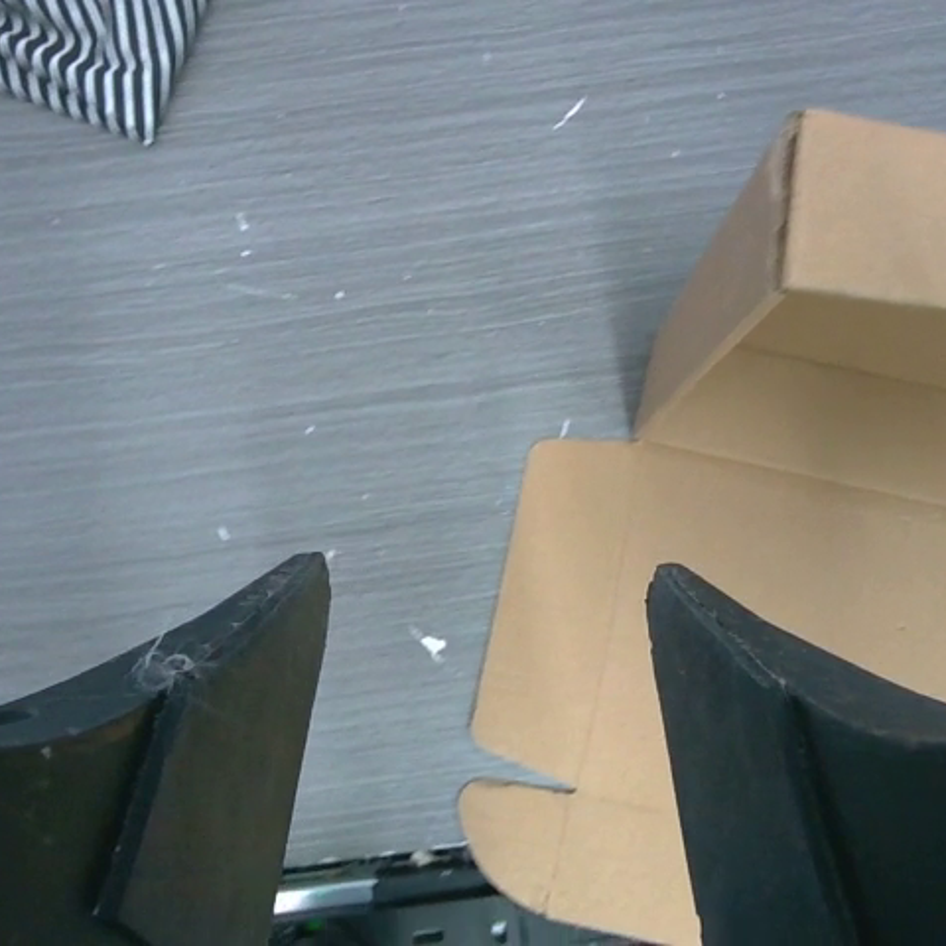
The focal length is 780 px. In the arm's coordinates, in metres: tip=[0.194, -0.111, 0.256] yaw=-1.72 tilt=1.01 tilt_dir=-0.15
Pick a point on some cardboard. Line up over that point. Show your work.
Cardboard: pixel (878, 444)
Spot straight below the gripper: (480, 570)
Gap right in the picture ≈ 0.205 m
Gap up in the picture ≈ 0.067 m
Picture right, in the arm's axes = (cos(yaw), sin(yaw)) = (cos(-1.72), sin(-1.72)) = (-0.149, -0.989)
Picture up, in the arm's axes = (-sin(yaw), cos(yaw)) = (0.989, -0.149)
Move = gap right * picture right + gap up * picture up = 0.205 * (-0.149, -0.989) + 0.067 * (0.989, -0.149) = (0.036, -0.213) m
Goal = tip + move = (0.194, -0.111) + (0.036, -0.213) = (0.230, -0.324) m
Distance to move = sqrt(0.036^2 + (-0.213)^2) = 0.216 m
Lined up to begin with (within 0.02 m)? 0.216 >= 0.02, so no
